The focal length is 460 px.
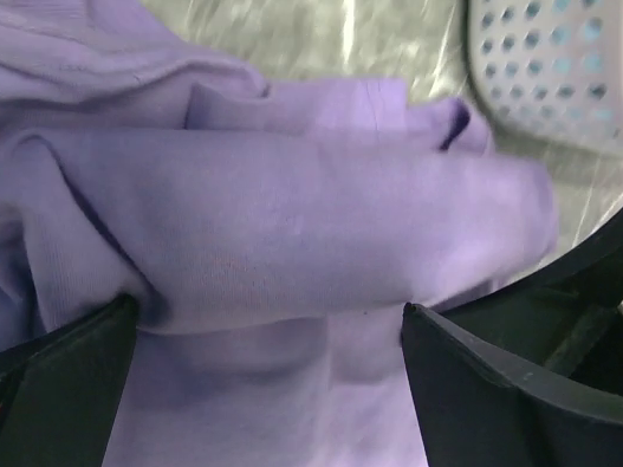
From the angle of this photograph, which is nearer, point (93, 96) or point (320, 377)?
point (93, 96)

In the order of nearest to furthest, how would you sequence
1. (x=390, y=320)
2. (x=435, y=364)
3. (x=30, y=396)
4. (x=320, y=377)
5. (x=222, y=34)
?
1. (x=30, y=396)
2. (x=435, y=364)
3. (x=222, y=34)
4. (x=320, y=377)
5. (x=390, y=320)

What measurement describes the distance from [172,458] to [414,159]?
0.140 m

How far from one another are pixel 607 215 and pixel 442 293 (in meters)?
0.273

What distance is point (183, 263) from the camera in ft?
0.419

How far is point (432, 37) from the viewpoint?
0.227 meters

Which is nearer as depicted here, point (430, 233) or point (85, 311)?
point (85, 311)

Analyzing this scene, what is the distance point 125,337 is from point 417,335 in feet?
0.284

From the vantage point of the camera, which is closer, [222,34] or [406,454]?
[222,34]

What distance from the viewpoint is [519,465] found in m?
0.074

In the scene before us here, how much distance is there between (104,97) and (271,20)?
0.072 meters

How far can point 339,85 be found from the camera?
0.627 feet

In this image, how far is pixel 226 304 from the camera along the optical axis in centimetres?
13.6

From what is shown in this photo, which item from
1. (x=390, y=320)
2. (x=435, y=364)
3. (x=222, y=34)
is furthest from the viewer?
(x=390, y=320)

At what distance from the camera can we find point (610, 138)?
8.03 inches

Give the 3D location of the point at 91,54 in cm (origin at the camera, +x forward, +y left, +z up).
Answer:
(12.7, 6.1, 5.0)

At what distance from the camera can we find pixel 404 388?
22.6cm

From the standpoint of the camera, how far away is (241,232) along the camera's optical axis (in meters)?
0.134

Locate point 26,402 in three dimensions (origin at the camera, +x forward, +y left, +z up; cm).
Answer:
(8.3, 5.4, -3.2)

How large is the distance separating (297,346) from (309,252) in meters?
0.055

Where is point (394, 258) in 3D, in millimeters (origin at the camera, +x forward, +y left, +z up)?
(162, -29, -9)

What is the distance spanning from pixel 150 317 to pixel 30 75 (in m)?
0.075

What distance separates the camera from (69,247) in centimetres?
11.6
